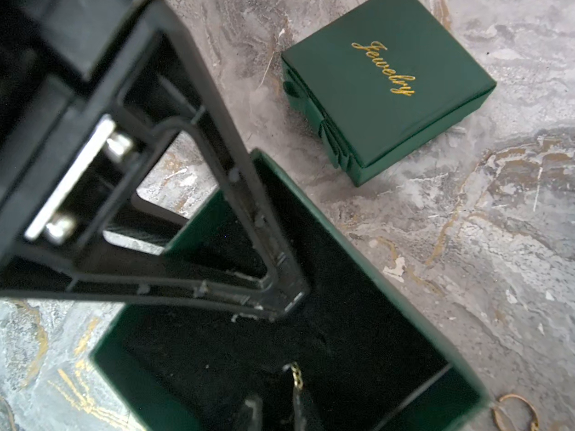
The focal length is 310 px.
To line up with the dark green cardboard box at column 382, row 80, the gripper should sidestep right.
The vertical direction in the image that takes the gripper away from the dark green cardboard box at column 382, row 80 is down.
